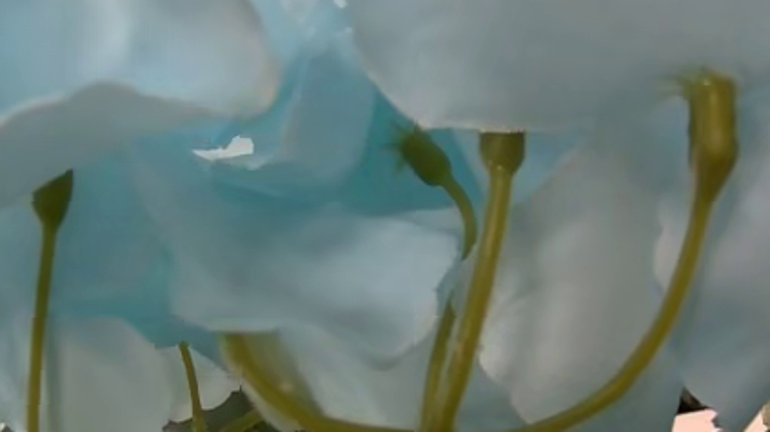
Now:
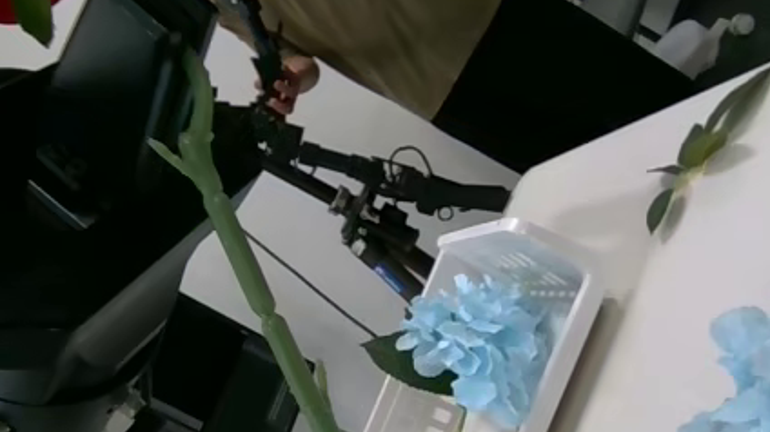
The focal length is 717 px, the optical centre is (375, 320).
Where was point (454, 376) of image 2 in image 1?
out of view
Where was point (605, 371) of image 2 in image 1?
out of view
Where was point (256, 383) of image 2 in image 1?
out of view
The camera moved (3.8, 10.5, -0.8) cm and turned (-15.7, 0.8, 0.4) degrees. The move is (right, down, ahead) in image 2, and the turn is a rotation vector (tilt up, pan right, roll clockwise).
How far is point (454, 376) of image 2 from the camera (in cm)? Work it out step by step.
In image 1: out of view, so can't triangulate
Estimated depth: about 68.5 cm
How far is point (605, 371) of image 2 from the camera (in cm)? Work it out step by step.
In image 1: out of view, so can't triangulate
Estimated depth: about 62.6 cm
